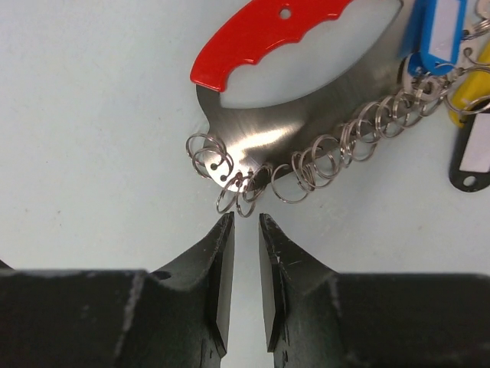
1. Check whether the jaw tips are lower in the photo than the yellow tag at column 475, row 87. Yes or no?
yes
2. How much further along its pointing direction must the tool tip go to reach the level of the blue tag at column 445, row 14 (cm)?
7.7 centimetres
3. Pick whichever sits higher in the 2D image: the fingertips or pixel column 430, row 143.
pixel column 430, row 143
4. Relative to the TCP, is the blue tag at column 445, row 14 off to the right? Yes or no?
yes
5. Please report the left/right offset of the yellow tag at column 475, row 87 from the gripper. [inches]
right 4.6 inches
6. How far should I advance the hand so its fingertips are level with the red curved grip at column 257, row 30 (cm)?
8.2 centimetres
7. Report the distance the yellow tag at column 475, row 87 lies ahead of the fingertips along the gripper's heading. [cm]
5.3 centimetres
